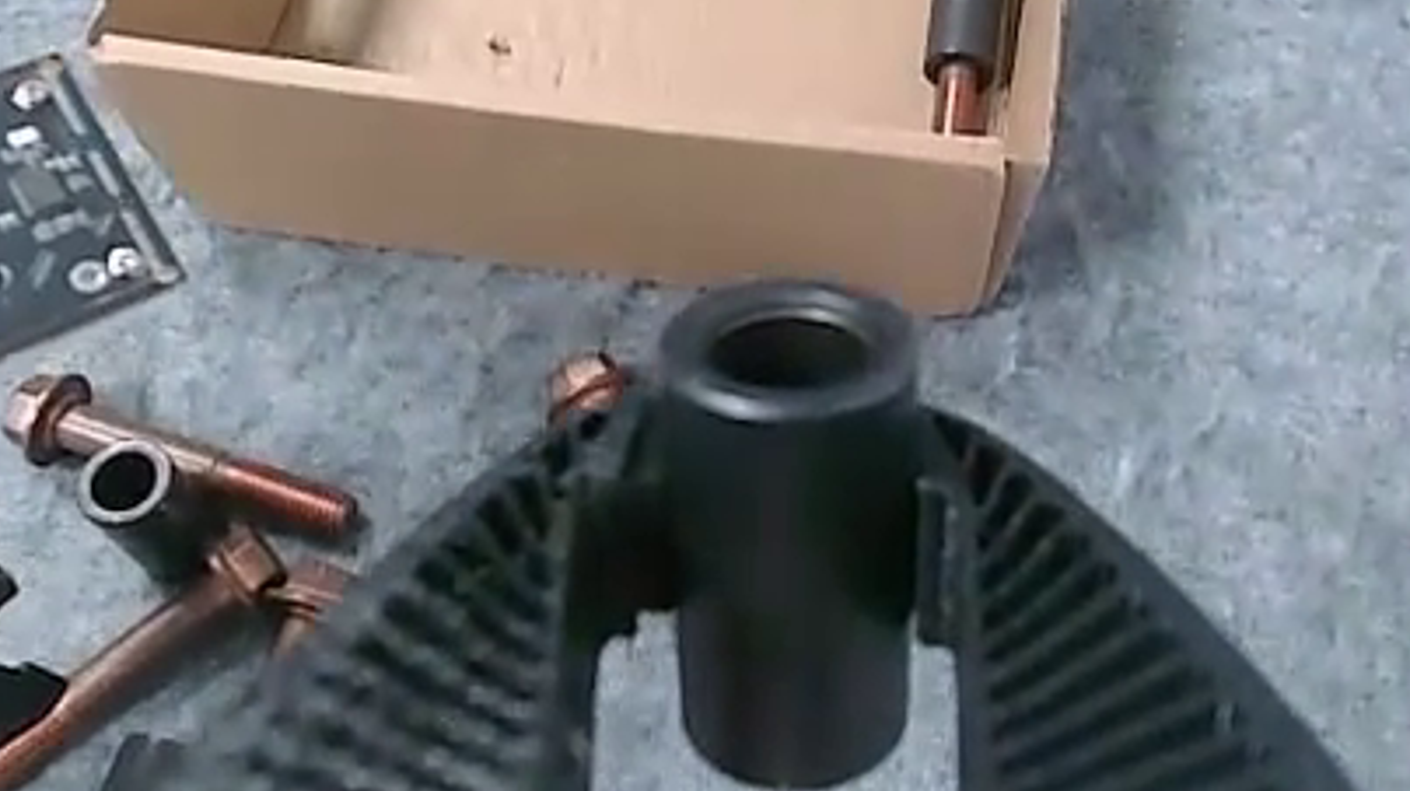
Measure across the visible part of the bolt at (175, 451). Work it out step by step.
Real size ≈ 7.3 cm
Edges: (9, 407), (351, 498)
Size in the image = sqrt((351 - 9)^2 + (498 - 407)^2) = 354 px
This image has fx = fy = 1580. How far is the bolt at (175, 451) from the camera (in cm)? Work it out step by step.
Distance from the camera = focal length * real size / size in the image = 1580 * 7.3 / 354 = 32.6 cm
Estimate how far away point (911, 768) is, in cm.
30.5
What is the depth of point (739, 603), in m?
0.12
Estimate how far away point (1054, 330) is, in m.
0.35
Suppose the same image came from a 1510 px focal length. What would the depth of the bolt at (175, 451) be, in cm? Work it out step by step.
Distance from the camera = focal length * real size / size in the image = 1510 * 7.3 / 354 = 31.1 cm
